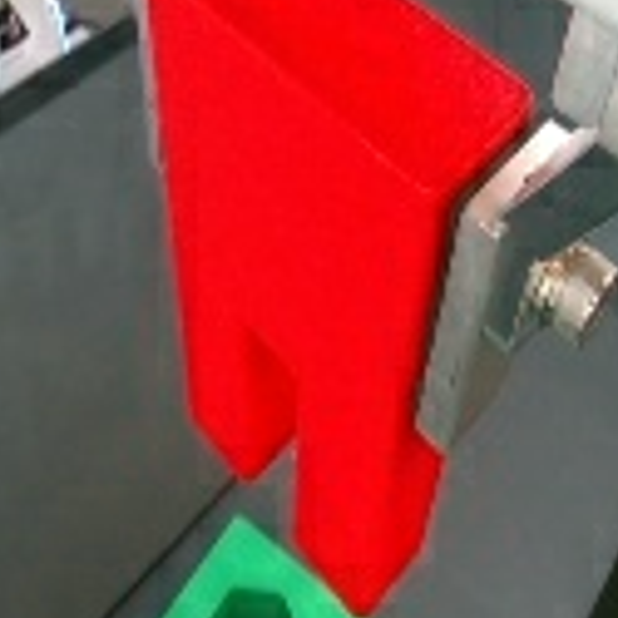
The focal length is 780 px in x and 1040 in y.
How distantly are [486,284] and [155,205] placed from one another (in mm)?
392

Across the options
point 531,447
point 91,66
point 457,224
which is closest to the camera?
point 457,224

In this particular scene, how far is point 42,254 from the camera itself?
43.7 cm

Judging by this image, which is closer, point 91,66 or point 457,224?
point 457,224

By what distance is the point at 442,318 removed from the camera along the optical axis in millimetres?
124

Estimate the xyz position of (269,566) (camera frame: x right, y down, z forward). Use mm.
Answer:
(-22, 105, 415)

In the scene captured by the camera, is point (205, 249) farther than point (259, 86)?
Yes

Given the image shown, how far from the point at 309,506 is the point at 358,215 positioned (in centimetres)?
7.2

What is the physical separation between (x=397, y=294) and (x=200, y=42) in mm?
47

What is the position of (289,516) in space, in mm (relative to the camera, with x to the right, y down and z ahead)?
(-13, 100, 493)

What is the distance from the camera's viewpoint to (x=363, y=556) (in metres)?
0.169

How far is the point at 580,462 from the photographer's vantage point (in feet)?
1.728

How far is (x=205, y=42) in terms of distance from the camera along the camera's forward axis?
13.3 cm

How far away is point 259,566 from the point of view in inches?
16.32

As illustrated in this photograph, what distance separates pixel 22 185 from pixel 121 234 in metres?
0.061

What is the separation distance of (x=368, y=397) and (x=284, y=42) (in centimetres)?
4.8

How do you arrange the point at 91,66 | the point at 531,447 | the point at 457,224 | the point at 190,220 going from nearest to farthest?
the point at 457,224
the point at 190,220
the point at 91,66
the point at 531,447

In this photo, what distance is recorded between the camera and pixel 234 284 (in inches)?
6.26

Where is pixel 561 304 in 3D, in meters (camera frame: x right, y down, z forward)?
(0.035, 0.000, 0.112)

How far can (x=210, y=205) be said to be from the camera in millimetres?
153

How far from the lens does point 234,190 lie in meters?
0.144

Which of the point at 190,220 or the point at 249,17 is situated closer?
the point at 249,17

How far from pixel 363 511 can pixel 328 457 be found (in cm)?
1.1
